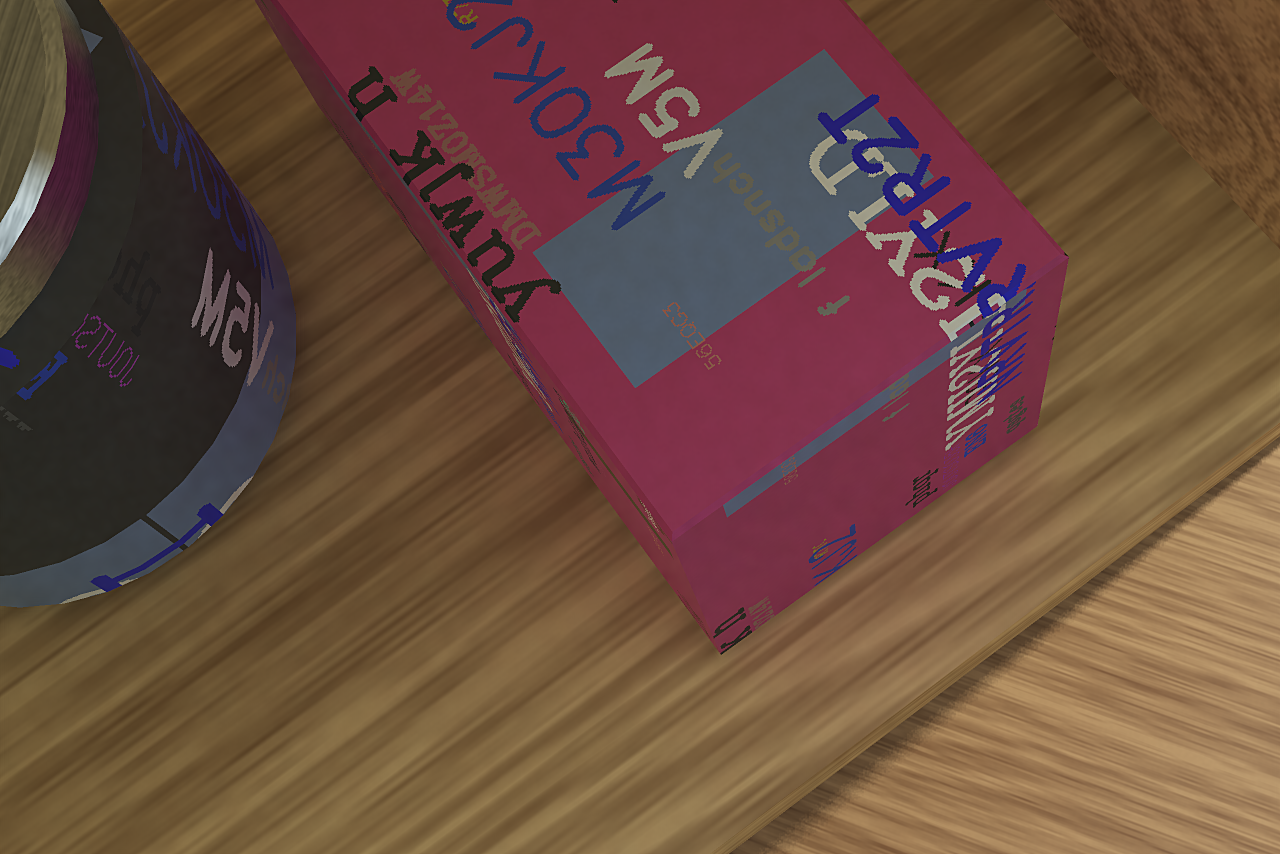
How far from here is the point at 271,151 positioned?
1.202ft

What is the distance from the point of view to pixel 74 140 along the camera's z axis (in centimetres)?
26.4

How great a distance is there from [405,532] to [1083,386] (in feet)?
0.378

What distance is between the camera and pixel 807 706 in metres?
0.323

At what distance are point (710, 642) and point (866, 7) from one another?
11.8cm

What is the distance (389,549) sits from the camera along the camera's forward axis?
340 millimetres

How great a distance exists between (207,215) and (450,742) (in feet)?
0.305

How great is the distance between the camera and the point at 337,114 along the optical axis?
0.326 m

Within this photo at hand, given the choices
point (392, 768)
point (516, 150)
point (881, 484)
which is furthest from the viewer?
point (392, 768)

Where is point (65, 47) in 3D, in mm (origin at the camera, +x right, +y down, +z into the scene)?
(-75, -50, 264)

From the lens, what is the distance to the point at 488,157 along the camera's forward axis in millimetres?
279

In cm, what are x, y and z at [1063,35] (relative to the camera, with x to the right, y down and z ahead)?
(7.4, -6.8, 35.3)

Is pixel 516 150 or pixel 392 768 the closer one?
pixel 516 150

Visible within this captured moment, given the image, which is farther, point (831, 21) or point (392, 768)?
point (392, 768)

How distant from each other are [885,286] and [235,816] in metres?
0.142

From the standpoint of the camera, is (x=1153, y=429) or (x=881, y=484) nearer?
(x=881, y=484)

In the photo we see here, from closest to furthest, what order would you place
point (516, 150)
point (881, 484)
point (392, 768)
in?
point (516, 150) < point (881, 484) < point (392, 768)

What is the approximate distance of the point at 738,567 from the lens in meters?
0.289

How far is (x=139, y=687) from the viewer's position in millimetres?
338

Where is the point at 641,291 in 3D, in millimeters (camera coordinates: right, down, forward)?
(0, -18, 270)

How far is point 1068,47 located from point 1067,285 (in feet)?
0.146

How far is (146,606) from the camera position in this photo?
1.122 feet

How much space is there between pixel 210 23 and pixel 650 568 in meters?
0.135
